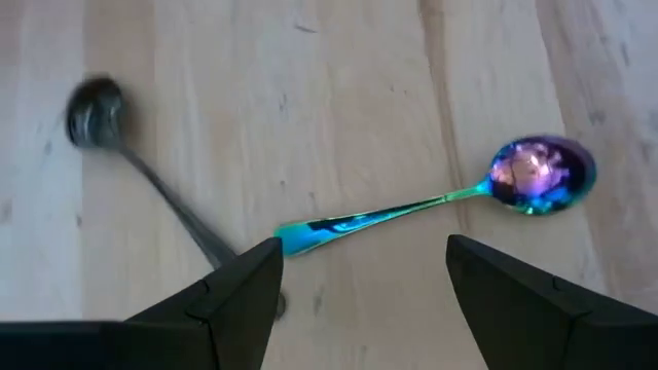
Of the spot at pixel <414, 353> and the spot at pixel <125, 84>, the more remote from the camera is the spot at pixel <125, 84>.
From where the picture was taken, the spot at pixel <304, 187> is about 15 centimetres away.
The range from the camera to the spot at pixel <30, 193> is 18 centimetres.
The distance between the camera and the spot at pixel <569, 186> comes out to 12 centimetres.
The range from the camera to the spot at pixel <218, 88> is 17 centimetres.
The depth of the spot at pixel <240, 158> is 16 centimetres.
